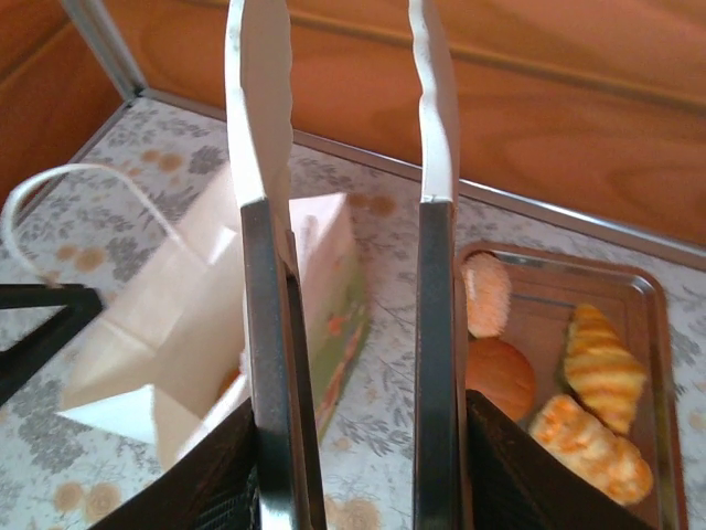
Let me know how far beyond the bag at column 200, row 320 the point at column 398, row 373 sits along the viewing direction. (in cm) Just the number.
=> 15.7
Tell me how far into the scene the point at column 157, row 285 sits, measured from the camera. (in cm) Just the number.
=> 30.8
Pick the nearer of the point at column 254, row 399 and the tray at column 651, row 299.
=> point at column 254, row 399
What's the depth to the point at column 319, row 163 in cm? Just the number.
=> 67.6
